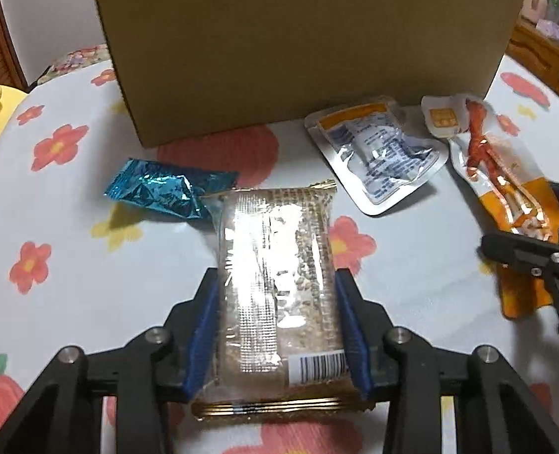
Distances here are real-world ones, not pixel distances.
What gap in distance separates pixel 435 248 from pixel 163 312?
0.136 m

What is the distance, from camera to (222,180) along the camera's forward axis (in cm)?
16.2

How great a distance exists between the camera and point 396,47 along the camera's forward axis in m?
0.163

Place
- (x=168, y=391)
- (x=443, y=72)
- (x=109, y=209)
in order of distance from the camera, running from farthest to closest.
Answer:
(x=443, y=72)
(x=109, y=209)
(x=168, y=391)

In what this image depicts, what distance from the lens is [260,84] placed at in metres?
0.167

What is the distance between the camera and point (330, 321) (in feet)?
0.340

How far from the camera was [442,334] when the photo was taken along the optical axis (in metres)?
0.118

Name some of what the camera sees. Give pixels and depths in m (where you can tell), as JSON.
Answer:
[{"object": "brown cardboard box", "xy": [302, 37], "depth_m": 0.146}, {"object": "clear-wrapped rectangular seed-bar pack", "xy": [275, 266]}]

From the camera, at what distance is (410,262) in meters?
0.140

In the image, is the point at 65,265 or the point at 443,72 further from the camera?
the point at 443,72

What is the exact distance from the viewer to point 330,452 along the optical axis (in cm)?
9.3

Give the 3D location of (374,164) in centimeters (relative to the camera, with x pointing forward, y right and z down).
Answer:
(16.4, 5.4, -3.5)

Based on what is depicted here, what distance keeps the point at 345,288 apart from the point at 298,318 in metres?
0.020

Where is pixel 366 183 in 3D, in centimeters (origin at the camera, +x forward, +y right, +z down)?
(16.5, 4.9, -2.4)

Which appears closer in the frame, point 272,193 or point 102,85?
point 272,193

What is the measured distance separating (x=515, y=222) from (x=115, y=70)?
0.789ft

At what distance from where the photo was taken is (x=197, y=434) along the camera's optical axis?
96mm

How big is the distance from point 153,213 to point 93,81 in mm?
211
